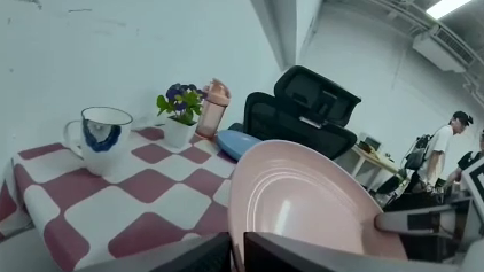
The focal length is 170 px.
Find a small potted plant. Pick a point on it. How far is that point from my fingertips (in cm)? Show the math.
Where the fingertips would meet: pixel (241, 222), depth ≈ 11.0 cm
Small potted plant: pixel (182, 100), depth ≈ 38.3 cm
Forward = object depth - fingertip depth = 38.3 - 11.0 = 27.3 cm
Right of the fingertips ≈ -11.6 cm
Down from the fingertips ≈ -15.2 cm
Straight-line distance = √(forward² + right² + down²) = √(27.3² + (-11.6)² + (-15.2)²) = 33.3 cm
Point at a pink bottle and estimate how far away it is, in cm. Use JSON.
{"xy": [216, 103], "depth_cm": 54.0}
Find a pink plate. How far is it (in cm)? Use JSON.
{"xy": [287, 189], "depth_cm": 17.9}
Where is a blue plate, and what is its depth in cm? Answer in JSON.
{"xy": [235, 142], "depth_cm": 62.5}
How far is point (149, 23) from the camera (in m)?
0.324
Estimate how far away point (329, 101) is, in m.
0.533
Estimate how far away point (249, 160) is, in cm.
16.4
